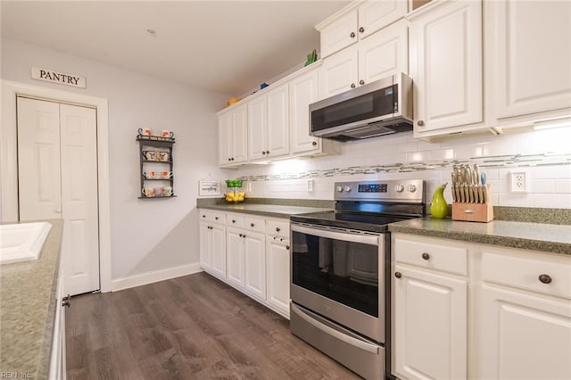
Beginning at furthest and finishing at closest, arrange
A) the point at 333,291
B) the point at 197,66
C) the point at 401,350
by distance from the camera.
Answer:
the point at 197,66
the point at 333,291
the point at 401,350

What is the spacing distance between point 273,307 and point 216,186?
202 centimetres

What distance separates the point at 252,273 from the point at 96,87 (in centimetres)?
259

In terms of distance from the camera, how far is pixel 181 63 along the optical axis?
3.02 meters

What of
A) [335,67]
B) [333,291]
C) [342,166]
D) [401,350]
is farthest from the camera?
[342,166]

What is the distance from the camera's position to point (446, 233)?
51.1 inches

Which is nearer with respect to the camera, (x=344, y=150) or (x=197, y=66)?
(x=344, y=150)

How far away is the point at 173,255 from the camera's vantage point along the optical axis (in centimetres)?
347

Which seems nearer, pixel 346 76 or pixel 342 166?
pixel 346 76

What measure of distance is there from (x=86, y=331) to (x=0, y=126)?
6.44ft

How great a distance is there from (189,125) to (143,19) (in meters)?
1.47

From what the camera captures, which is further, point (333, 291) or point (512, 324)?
point (333, 291)

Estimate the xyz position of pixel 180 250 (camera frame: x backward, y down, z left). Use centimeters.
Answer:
(-354, 78, 136)

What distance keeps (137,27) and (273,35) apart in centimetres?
117

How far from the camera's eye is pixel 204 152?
375cm

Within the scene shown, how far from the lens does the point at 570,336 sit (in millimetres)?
1017

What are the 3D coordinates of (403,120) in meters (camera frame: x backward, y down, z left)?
(-1.77, -0.45, -0.77)

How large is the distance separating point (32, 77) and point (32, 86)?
10 cm

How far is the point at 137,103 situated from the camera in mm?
3215

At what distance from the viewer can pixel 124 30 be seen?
2.41 meters

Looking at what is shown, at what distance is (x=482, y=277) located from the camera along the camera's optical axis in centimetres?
122

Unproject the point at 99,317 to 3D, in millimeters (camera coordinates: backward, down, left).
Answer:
(-2416, 1123, 1643)

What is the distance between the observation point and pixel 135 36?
2490mm
